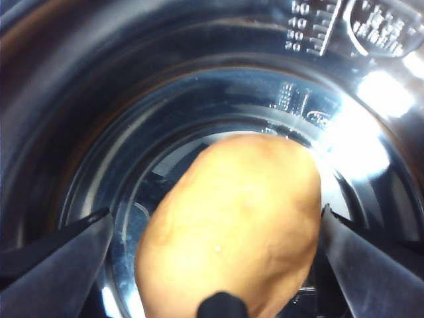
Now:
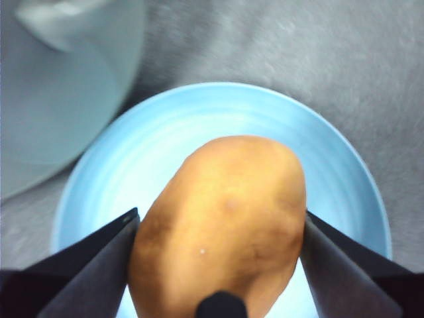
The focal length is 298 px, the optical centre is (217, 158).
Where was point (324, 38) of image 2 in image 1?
out of view
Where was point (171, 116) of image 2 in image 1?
out of view
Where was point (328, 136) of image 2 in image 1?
out of view
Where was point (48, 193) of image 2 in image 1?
out of view
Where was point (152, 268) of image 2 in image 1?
moved
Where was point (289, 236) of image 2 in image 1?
moved
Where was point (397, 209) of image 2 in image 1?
out of view
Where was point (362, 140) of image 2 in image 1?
out of view
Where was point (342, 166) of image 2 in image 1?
out of view
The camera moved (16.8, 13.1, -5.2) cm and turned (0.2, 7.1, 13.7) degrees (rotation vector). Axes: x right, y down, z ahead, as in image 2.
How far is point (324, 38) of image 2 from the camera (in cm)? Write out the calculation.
Match in image 1: out of view, so can't triangulate
Depth by eye ≈ 22.9 cm
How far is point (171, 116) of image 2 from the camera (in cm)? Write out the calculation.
Match in image 1: out of view, so can't triangulate
Depth by eye ≈ 21.0 cm
